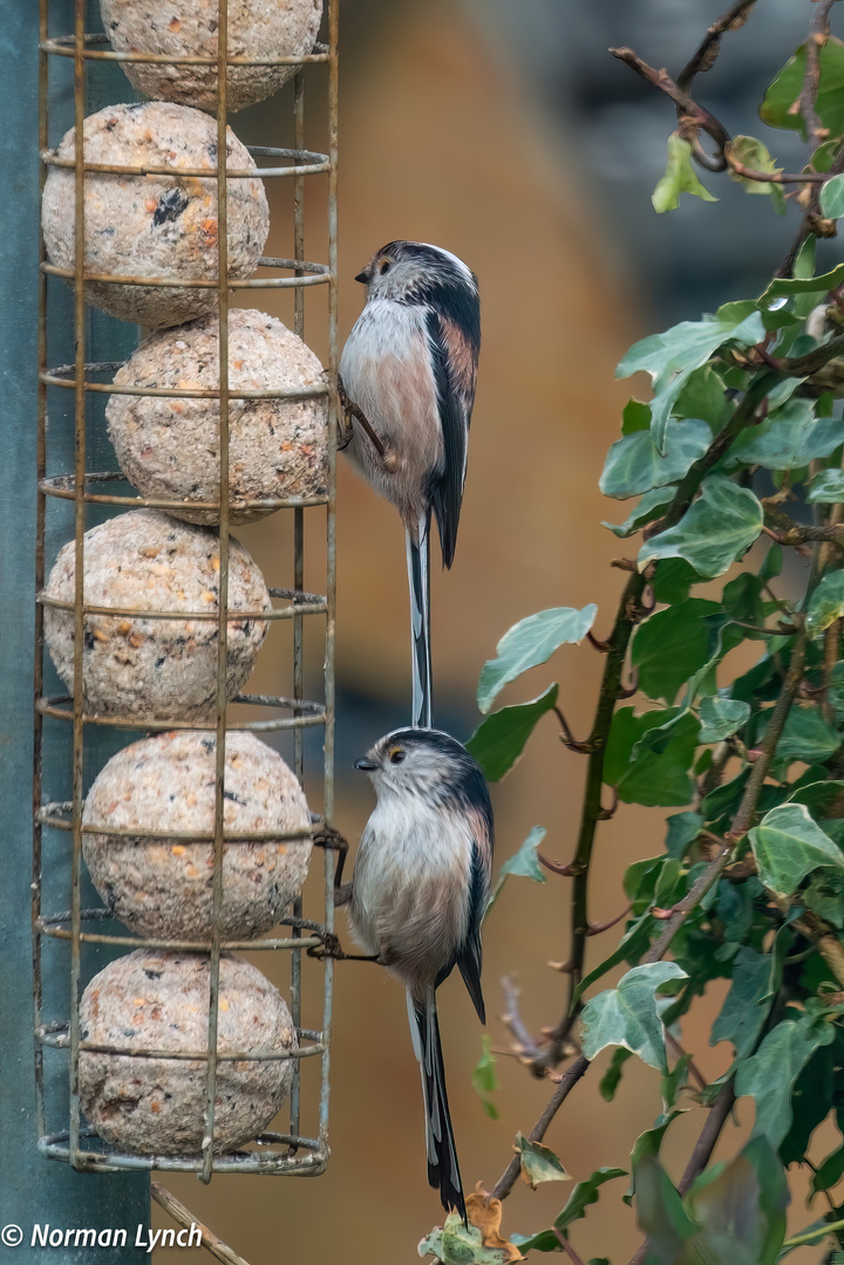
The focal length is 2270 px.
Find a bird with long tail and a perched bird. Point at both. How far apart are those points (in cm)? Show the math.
Bird with long tail: at (413, 409), depth ≈ 70.8 cm
Perched bird: at (427, 900), depth ≈ 67.9 cm
Difference in the image plane ≈ 15.0 cm
Depth difference = 70.8 − 67.9 = 2.9 cm
Straight-line distance = √(difference in the image plane² + depth difference²) = √(15.0² + 2.9²) = 15.3 cm
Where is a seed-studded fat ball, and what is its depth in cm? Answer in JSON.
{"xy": [154, 644], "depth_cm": 54.5}
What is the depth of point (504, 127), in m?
0.858
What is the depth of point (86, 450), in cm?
57.7
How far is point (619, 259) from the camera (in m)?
0.871
